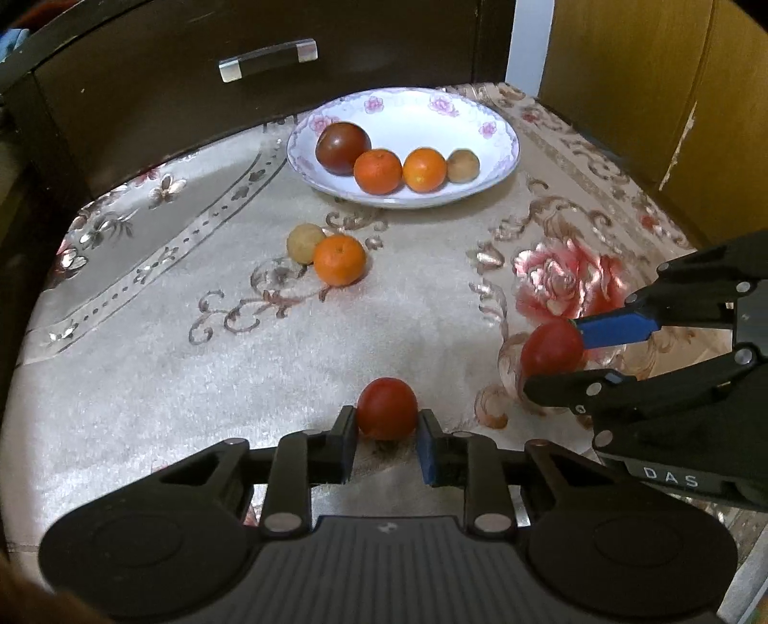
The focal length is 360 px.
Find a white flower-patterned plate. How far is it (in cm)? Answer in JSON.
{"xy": [401, 120], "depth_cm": 28.9}
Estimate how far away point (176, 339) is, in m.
0.19
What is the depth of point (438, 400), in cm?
17.4
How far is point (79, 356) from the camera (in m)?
0.18
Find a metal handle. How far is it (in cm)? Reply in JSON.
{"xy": [281, 55], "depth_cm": 23.3}
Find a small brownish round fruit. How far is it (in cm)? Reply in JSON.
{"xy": [342, 141], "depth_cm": 22.9}
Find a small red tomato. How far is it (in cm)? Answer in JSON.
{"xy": [388, 408], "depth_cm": 14.2}
